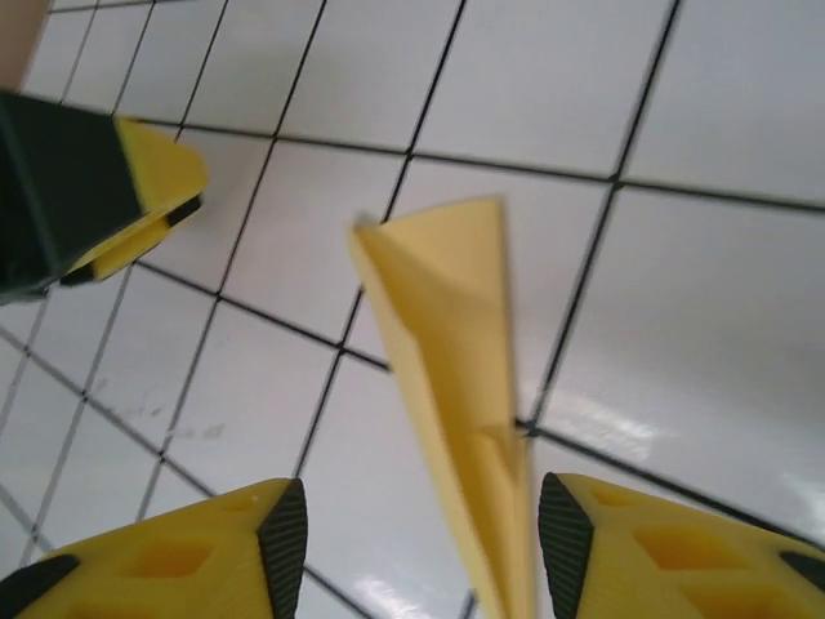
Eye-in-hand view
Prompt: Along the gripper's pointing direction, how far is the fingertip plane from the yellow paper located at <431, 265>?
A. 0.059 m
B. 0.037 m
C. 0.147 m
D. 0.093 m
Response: C

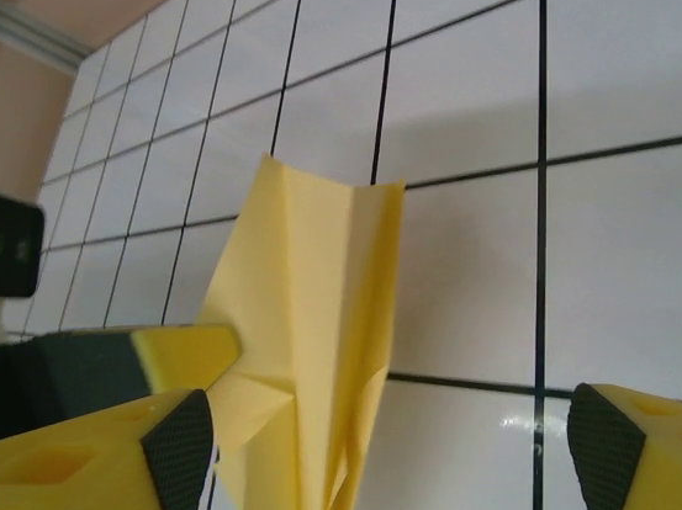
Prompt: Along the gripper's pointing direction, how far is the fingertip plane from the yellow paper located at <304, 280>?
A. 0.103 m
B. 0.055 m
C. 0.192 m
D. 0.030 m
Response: A

